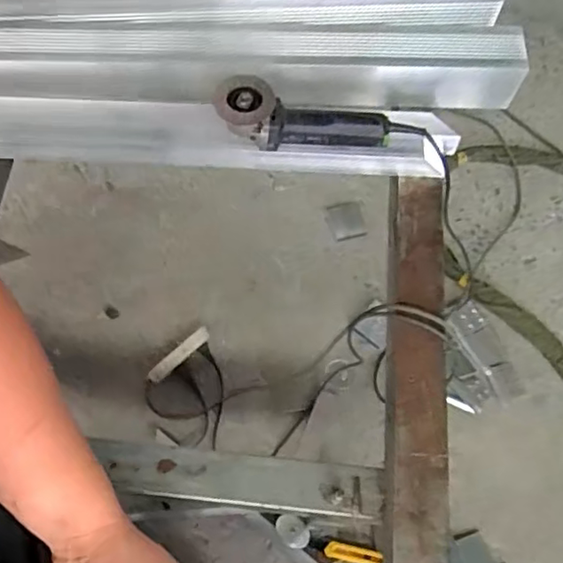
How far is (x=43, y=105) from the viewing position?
108.2 cm

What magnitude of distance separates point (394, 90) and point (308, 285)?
506 mm

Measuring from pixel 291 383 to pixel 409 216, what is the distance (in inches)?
19.04

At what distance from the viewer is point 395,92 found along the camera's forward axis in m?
1.19

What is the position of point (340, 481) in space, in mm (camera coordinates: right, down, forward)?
(92, 317, 947)

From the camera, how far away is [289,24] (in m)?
1.16

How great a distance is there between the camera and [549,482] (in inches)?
52.18

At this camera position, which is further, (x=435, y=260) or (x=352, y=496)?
(x=435, y=260)

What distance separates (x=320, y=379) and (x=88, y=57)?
817 mm

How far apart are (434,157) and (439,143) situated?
0.04m

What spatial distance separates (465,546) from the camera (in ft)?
4.14

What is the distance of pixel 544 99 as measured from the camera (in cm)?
186.8

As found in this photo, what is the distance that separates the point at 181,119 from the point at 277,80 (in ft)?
0.64

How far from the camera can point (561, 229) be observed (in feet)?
5.39

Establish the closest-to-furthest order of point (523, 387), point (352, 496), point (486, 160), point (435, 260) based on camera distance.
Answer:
point (352, 496) < point (435, 260) < point (523, 387) < point (486, 160)

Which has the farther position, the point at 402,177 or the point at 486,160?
the point at 486,160

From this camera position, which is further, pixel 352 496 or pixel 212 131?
pixel 212 131

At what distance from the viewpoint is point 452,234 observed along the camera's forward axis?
5.173ft

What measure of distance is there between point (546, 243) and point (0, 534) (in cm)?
149.3

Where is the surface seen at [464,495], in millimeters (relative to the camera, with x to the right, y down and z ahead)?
(388, 457, 1298)

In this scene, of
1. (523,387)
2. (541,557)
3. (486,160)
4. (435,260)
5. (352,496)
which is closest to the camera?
(352,496)

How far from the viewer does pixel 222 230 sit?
154.7 centimetres

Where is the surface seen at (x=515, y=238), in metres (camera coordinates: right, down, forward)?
(0.593, -0.106, 1.606)
